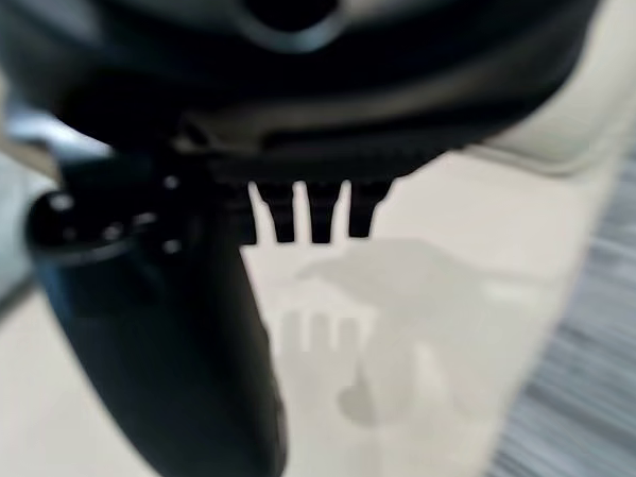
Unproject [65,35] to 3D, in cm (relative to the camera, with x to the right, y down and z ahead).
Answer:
(-3.2, -2.6, 4.0)

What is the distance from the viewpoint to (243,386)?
66 millimetres

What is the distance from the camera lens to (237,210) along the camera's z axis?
0.130 m

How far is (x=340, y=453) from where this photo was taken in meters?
0.205

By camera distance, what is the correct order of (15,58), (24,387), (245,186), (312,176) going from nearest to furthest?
(15,58)
(312,176)
(245,186)
(24,387)

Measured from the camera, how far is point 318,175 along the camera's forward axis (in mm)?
73

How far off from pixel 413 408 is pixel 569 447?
0.321 ft

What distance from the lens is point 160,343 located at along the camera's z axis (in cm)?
5.3

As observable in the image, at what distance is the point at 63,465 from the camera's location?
0.246 meters

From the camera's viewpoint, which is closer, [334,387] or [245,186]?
[245,186]

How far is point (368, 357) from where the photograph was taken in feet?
0.751

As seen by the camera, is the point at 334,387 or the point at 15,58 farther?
the point at 334,387

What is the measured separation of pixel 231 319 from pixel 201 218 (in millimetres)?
20

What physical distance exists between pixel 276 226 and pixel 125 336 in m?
0.099

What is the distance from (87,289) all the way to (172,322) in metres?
0.013

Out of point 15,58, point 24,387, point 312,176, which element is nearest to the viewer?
point 15,58

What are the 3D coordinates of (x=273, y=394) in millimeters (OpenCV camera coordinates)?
(-11, 38, 77)

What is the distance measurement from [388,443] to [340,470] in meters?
0.035

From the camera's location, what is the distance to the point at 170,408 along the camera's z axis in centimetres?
6.0

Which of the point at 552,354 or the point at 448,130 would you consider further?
the point at 552,354

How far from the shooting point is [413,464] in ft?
0.632

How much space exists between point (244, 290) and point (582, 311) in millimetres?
263

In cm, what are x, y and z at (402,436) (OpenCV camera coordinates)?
(5.4, 12.5, 20.1)
